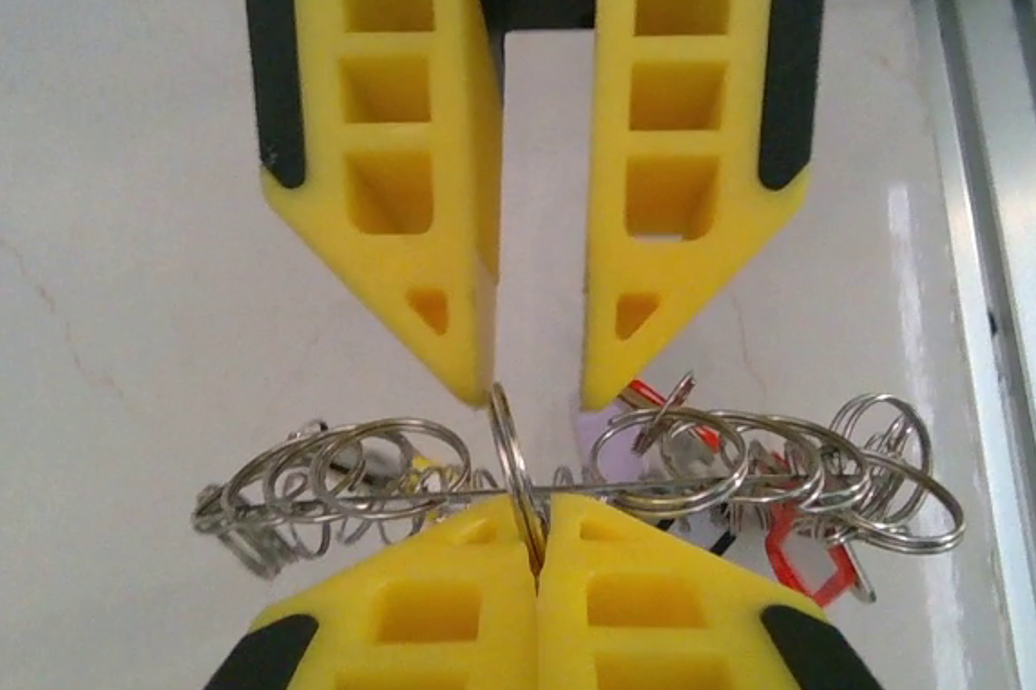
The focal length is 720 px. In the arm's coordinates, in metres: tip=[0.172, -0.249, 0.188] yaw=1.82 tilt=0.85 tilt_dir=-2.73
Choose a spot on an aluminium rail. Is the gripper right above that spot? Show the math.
Aluminium rail: at (1018, 200)
Spot straight below the gripper: (634, 550)
Gap right in the picture ≈ 0.154 m
Gap up in the picture ≈ 0.123 m
Picture right, in the arm's axes = (cos(yaw), sin(yaw)) = (cos(1.82), sin(1.82)) = (-0.247, 0.969)
Picture up, in the arm's axes = (-sin(yaw), cos(yaw)) = (-0.969, -0.247)
Move = gap right × picture right + gap up × picture up = 0.154 × (-0.247, 0.969) + 0.123 × (-0.969, -0.247) = (-0.157, 0.119) m
Target = tip + move = (0.172, -0.249) + (-0.157, 0.119) = (0.015, -0.130) m
Length of the move = √((-0.157)² + 0.119²) = 0.197 m
Lined up (within 0.02 m)? 0.197 ≥ 0.02, so no
